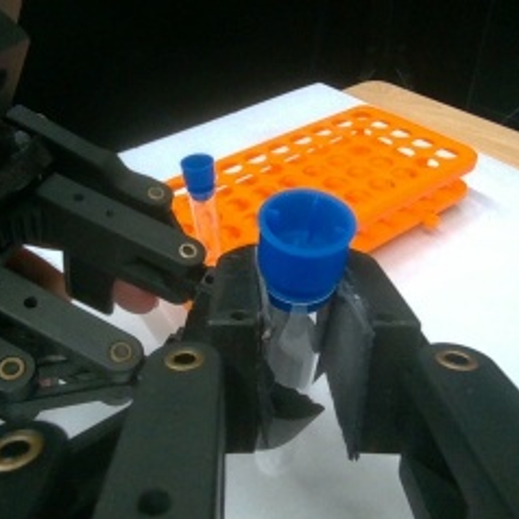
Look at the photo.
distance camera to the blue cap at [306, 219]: 0.084 m.
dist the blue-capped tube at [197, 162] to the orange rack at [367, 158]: 0.171 m.
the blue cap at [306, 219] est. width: 0.015 m.
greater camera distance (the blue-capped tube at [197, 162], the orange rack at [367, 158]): The orange rack.
